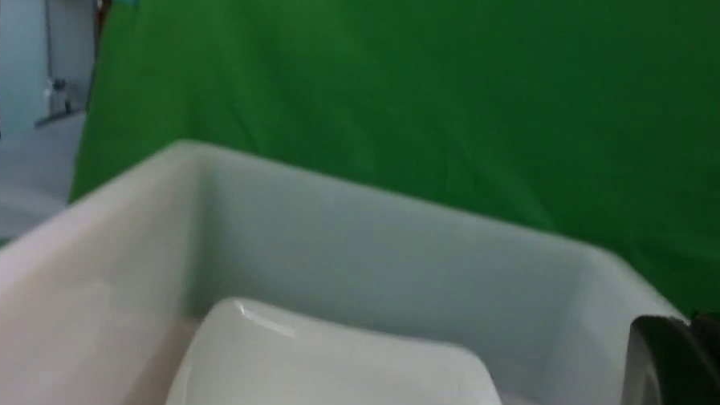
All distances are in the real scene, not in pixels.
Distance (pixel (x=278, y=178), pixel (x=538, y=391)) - 297 millimeters
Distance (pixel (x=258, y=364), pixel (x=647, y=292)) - 297 millimeters
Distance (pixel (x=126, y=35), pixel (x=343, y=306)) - 295 millimeters
